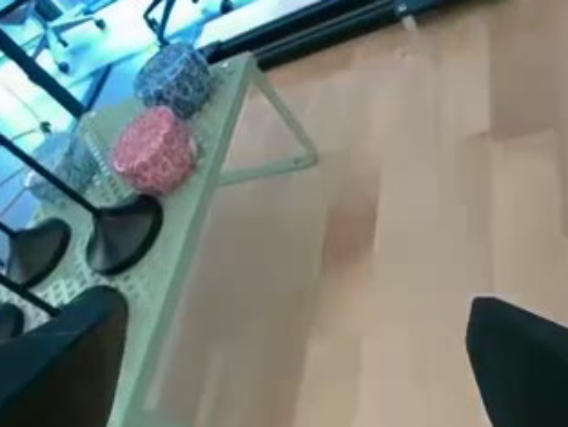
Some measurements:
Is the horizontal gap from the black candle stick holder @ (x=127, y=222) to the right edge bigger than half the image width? yes
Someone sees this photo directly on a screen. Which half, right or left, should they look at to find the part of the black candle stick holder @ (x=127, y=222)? left
